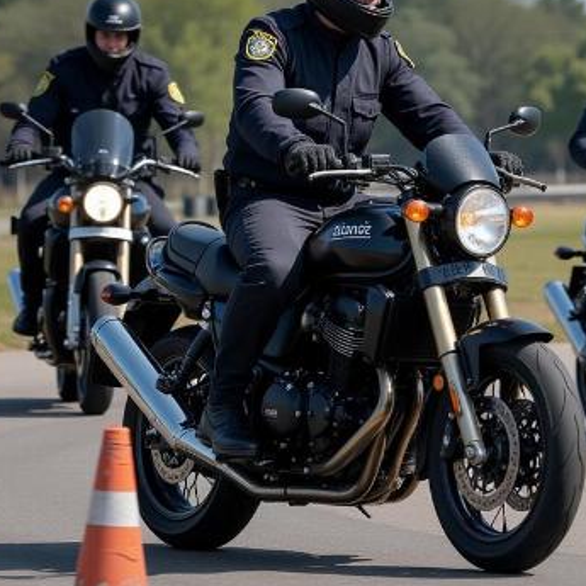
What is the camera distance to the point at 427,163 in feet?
26.9

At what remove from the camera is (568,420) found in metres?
7.79

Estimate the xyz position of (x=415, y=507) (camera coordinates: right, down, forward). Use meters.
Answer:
(0.51, 0.89, 10.28)

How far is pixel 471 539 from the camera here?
815cm

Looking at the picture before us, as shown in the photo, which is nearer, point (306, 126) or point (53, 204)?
point (306, 126)

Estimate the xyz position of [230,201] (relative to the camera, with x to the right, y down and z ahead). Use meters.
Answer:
(-0.23, -0.34, 9.02)

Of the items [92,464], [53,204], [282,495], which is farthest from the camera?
[53,204]

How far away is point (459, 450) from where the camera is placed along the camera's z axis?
8.14 meters

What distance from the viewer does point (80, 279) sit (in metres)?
14.5

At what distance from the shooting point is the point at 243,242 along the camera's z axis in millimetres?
8635

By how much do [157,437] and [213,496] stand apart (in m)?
0.42

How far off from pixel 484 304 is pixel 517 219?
1.14 ft

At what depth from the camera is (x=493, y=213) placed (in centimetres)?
813

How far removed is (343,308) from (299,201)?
61cm

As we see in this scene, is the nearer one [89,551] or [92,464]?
[89,551]

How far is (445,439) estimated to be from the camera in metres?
8.17

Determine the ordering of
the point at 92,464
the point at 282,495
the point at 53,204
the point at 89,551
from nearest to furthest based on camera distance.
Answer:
the point at 89,551
the point at 282,495
the point at 92,464
the point at 53,204

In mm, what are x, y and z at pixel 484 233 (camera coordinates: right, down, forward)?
(634, -196, 8098)

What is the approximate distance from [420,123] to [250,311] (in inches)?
42.4

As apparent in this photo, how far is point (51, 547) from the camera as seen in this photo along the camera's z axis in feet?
29.5

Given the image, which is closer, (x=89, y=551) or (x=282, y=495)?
(x=89, y=551)

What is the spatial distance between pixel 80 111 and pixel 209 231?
6.26m

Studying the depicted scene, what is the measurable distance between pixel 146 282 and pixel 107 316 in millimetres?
286
